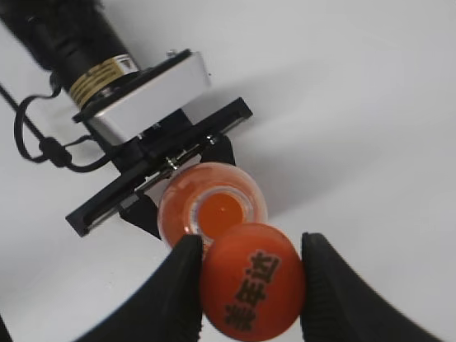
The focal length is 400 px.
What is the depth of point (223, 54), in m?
0.413
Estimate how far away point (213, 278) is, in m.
0.106
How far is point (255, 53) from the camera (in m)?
0.417
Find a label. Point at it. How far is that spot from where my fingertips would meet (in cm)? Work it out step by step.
Where the fingertips would meet: at (253, 265), depth ≈ 12.1 cm
Label: at (115, 67), depth ≈ 29.0 cm
Ahead = object depth - fingertip depth = 29.0 - 12.1 = 16.9 cm
Right of the fingertips ≈ -10.0 cm
Down from the fingertips ≈ -10.6 cm
Straight-line distance = sqrt(ahead^2 + right^2 + down^2) = sqrt(16.9^2 + (-10.0)^2 + (-10.6)^2) = 22.3 cm
